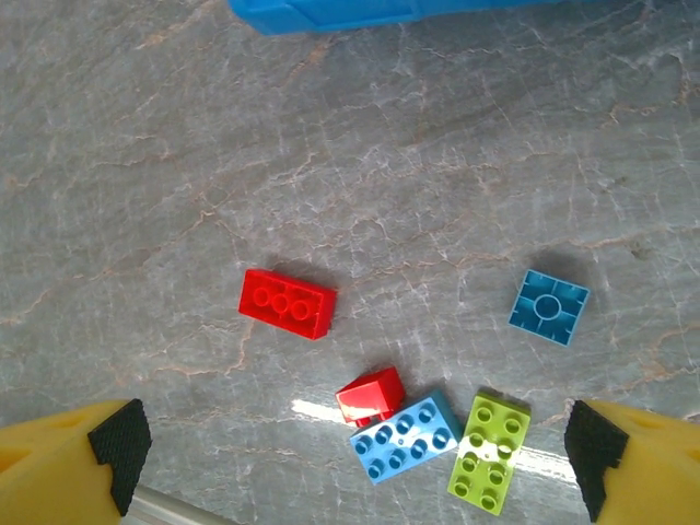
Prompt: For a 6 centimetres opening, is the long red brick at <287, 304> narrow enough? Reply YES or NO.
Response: YES

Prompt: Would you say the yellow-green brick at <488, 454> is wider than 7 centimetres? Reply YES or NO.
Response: NO

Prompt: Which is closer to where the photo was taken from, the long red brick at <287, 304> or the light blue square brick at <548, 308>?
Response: the light blue square brick

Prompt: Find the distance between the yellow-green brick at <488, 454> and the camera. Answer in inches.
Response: 9.8 inches

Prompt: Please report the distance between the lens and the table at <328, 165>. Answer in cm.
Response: 29.8 centimetres

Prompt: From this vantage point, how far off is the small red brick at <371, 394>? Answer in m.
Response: 0.253 metres

